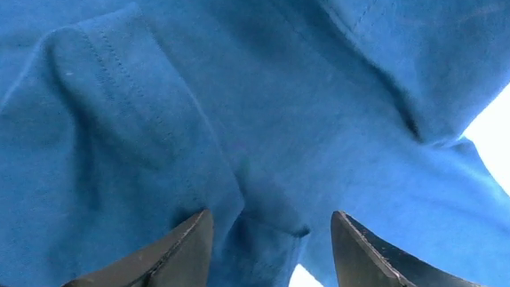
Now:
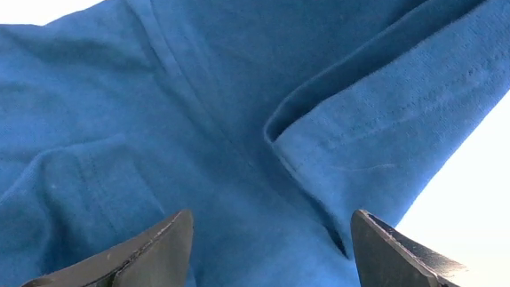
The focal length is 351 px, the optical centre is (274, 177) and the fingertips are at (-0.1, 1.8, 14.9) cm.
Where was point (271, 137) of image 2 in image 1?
out of view
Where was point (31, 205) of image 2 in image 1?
[46, 95]
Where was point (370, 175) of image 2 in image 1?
[460, 28]
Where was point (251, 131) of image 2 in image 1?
out of view
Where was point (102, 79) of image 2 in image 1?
out of view
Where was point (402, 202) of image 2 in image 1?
[506, 66]
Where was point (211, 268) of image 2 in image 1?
[256, 158]
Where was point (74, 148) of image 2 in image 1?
[81, 26]
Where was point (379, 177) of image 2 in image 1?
[475, 30]
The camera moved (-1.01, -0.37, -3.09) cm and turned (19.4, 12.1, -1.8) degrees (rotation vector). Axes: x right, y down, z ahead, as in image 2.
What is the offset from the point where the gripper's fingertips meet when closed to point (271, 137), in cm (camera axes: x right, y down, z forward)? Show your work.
In image 1: out of view, so can't triangulate
Depth ≈ 18.1 cm
Right of the camera = (x − centre x) × depth ÷ focal length = (271 − 274) × 18.1 ÷ 351 = -0.2 cm
Down from the camera = (y − centre y) × depth ÷ focal length = (137 − 177) × 18.1 ÷ 351 = -2.1 cm
From the fingertips = (right, down, depth) − fingertips = (-0.2, -2.1, 18.1) − (-0.1, 1.8, 14.9) = (-0.1, -3.9, 3.2) cm
Would closing now pinch that exact spot? no
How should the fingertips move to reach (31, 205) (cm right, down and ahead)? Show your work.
In image 1: (46, 95)
Lens distortion: small
With the camera's turn undone = (46, 95) rotated by (-19.4, -12.1, 1.8) degrees = (-68, 203)
Shift in x = -68 − 31 = -99 px
Pixels from centre = -68 − 274 = -342 px
Depth = (focal length × move right − pixels from centre × move ahead) ÷ shift = (351 × (-1.01) − (-342) × (-3.09)) ÷ (-99) = (-354.51 − 1056.78) ÷ (-99) = -1411.29 ÷ (-99) = 14.3 cm
Right of the camera ≈ -10.1 cm
Down from the camera ≈ 1.2 cm
From the fingertips = (right, down, depth) − fingertips = (-10.1, 1.2, 14.3) − (-0.1, 1.8, 14.9) = (-10.0, -0.6, -0.6) cm
Would closing now pinch that exact spot? no
